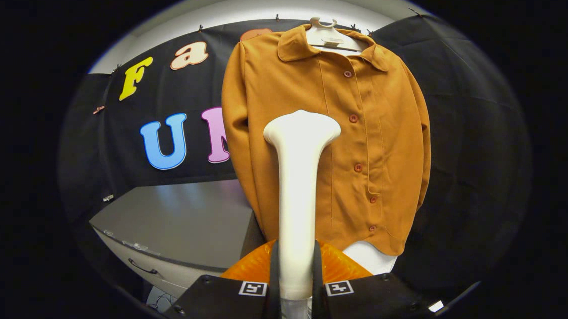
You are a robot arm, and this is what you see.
<question>Depth estimate for the spot at x=184, y=191, please.</question>
<answer>37.7 centimeters</answer>
<question>Which one is more distant from the lens: the white steamer handle at pixel x=298, y=205 or the spot at x=179, y=180?</question>
<answer>the spot at x=179, y=180</answer>
<question>Checking: how far is the small square black-and-white marker at pixel x=252, y=288 from my camera right now?</question>
<answer>5.5 centimeters</answer>
